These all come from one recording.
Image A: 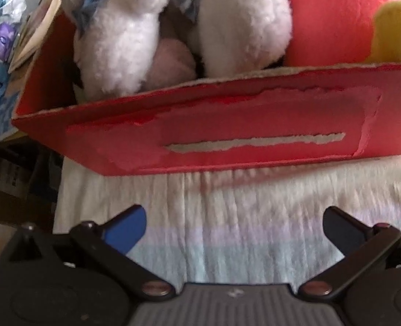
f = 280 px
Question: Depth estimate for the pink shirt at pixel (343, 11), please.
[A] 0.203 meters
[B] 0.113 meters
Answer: B

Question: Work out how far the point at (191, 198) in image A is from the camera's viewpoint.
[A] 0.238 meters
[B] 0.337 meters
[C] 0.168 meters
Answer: A

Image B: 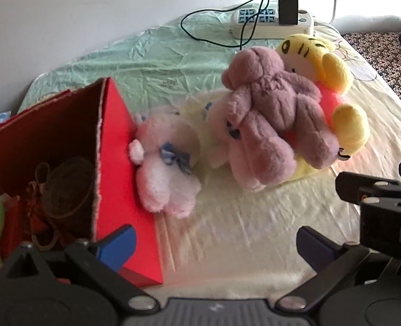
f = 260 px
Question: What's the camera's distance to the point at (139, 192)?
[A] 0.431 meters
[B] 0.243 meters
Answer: B

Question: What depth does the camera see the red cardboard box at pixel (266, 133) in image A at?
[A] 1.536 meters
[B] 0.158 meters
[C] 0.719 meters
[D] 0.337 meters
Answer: B

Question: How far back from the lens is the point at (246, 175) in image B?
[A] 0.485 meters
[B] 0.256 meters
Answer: B

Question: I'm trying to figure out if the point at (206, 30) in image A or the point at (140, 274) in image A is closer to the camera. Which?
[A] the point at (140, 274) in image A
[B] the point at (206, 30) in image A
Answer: A

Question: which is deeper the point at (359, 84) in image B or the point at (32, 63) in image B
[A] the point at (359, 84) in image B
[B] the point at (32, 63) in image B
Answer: B

